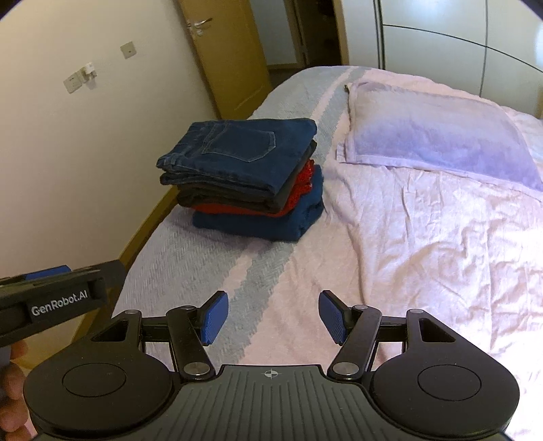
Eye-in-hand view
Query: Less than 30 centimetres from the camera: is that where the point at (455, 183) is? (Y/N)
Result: N
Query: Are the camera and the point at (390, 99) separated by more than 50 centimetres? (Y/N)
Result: Y
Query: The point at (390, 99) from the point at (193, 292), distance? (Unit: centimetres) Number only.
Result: 79.4
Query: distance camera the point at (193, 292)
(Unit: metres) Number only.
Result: 0.495
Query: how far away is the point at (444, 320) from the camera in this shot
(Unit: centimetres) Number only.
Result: 36.6
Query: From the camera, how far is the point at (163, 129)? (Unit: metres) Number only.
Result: 1.440
